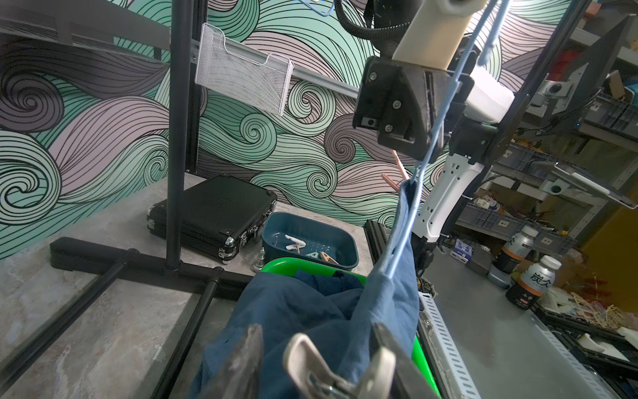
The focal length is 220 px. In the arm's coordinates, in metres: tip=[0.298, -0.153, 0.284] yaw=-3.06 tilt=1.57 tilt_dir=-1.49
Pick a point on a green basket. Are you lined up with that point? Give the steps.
Green basket: pixel (284, 266)
Going straight down, the gripper lands: below the picture
Error right in the picture ≈ -0.004 m
Error up in the picture ≈ 0.262 m
Picture right, in the arm's axes = (cos(yaw), sin(yaw)) = (cos(-3.06), sin(-3.06)) = (-0.997, -0.082)
Picture up, in the arm's axes = (-sin(yaw), cos(yaw)) = (0.082, -0.997)
Move = error right · picture right + error up · picture up = -0.004 · (-0.997, -0.082) + 0.262 · (0.082, -0.997) = (0.025, -0.261) m
New position = tip + move = (0.298, -0.153) + (0.025, -0.261) = (0.323, -0.414) m
Length of the move = √(0.025² + (-0.261)²) = 0.262 m
Lined up (within 0.02 m)? 0.262 ≥ 0.02, so no
